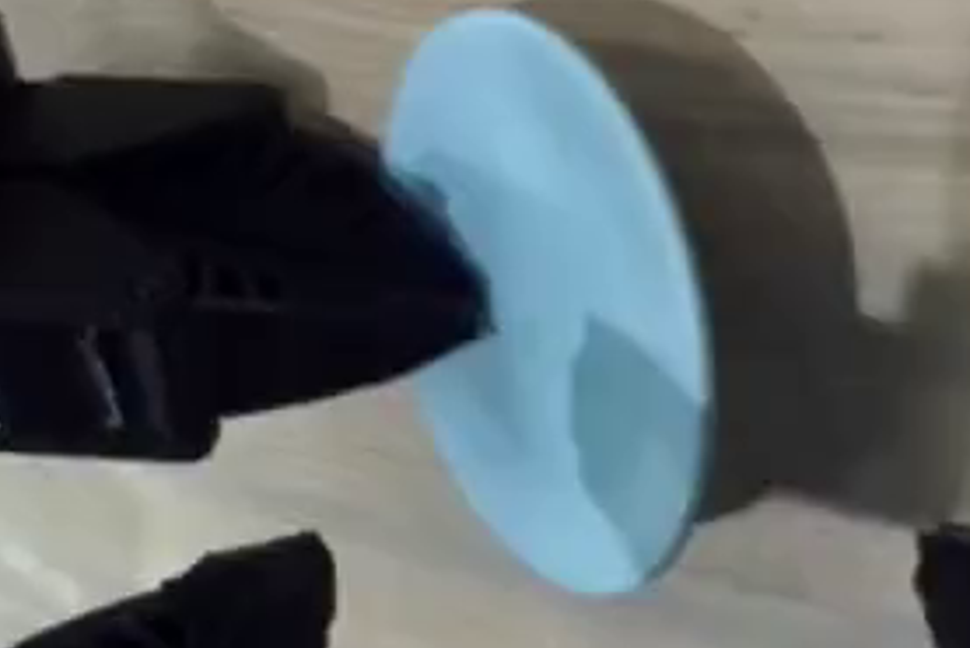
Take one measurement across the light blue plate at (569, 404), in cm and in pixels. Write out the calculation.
True size ≈ 11.0 cm
Edge pixels: (515, 14), (594, 590)
Apparent size = √((594 − 515)² + (590 − 14)²) = 581 px
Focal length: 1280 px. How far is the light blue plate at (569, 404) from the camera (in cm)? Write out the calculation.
Depth = focal length × true size / apparent size = 1280 × 11.0 / 581 = 24.2 cm
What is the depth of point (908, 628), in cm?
26.4
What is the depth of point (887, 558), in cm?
26.0
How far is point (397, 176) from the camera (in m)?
0.276
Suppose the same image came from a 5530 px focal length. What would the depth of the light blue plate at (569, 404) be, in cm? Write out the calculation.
Depth = focal length × true size / apparent size = 5530 × 11.0 / 581 = 104.7 cm
